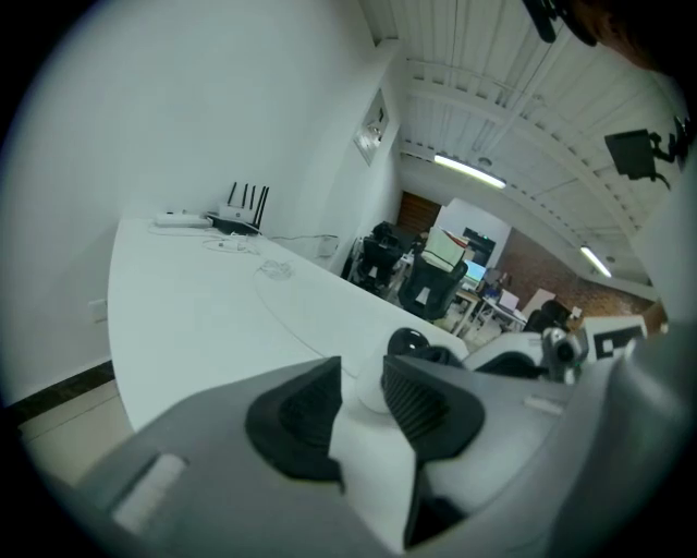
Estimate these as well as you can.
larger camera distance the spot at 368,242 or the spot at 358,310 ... the spot at 368,242
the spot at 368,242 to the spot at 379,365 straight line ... 1.79 m
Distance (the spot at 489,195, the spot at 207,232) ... 4.18 m
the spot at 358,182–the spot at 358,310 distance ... 1.43 m
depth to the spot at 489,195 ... 2.59 m
